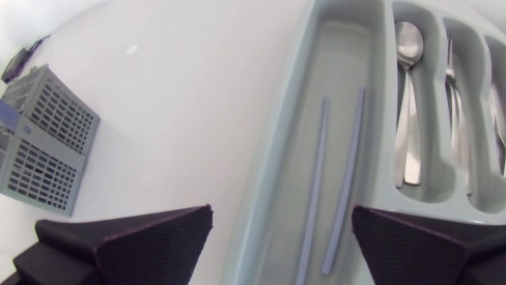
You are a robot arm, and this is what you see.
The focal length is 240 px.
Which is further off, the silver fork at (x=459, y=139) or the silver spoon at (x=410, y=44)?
The silver spoon

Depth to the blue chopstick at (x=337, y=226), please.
17.8 centimeters

